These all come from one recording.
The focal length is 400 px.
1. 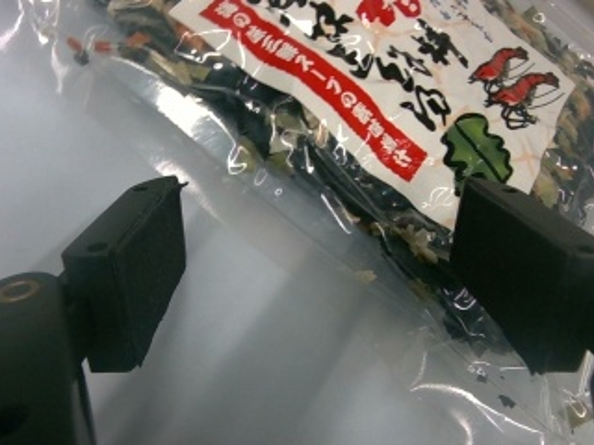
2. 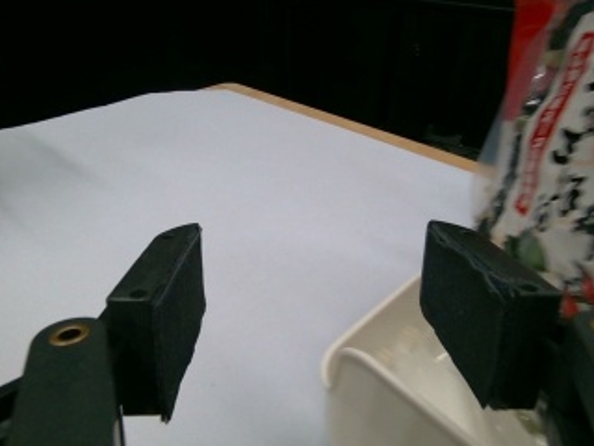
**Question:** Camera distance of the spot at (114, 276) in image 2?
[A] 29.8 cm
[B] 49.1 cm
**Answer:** A

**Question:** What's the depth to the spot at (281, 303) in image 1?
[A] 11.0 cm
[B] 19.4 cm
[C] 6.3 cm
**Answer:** A

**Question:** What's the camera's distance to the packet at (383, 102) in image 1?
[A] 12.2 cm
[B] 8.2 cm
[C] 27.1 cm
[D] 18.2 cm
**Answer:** A

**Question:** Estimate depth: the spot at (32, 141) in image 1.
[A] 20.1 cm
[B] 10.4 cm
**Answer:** B

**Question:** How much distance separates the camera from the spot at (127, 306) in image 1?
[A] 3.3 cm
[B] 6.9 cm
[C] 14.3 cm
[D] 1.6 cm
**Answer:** B

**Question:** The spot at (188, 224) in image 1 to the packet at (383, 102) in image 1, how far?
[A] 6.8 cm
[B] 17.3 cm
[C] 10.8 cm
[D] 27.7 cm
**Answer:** A

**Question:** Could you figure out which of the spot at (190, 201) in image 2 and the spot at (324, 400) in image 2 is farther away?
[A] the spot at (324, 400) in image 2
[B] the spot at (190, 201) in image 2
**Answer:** B

